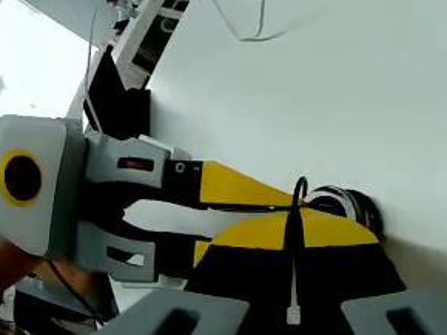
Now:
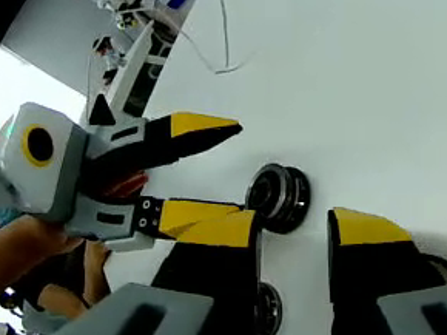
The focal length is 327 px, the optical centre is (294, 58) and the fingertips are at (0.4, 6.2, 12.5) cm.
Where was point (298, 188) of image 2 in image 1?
[368, 217]
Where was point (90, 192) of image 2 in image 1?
[95, 218]
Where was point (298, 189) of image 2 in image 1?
[368, 218]
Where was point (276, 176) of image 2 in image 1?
[339, 204]
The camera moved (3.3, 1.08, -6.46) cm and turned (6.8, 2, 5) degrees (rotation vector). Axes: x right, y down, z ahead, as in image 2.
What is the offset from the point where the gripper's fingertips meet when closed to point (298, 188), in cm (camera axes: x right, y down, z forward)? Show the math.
Match in image 1: (368, 217)
Lens distortion: too large to triangulate
Depth ≈ 17.7 cm
Right of the camera ≈ 0.2 cm
Down from the camera ≈ 7.4 cm
Offset = (right, down, depth) - fingertips = (0.2, 7.4, 17.7) - (0.4, 6.2, 12.5) = (-0.2, 1.2, 5.2) cm
Between the fingers? no
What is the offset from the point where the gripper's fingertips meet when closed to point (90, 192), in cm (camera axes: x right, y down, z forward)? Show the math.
Match in image 1: (95, 218)
Lens distortion: noticeable, but triangulation still works here
Corrected for the turn = (95, 218) rotated by (-6.8, -2, -5) degrees = (82, 293)
Shift in y = 293 - 192 = 101 px
Pixels from centre = 293 - 58 = 235 px
Depth = (focal length · move down - pixels from centre · move ahead) / shift = (327 · 1.08 - 235 · (-6.46)) / 101 = (353.16 - (-1518.1)) / 101 = 1871.26 / 101 = 18.5 cm
Right of the camera ≈ -14.5 cm
Down from the camera ≈ 9.5 cm
Offset = (right, down, depth) - fingertips = (-14.5, 9.5, 18.5) - (0.4, 6.2, 12.5) = (-14.9, 3.3, 6.0) cm
Between the fingers? no
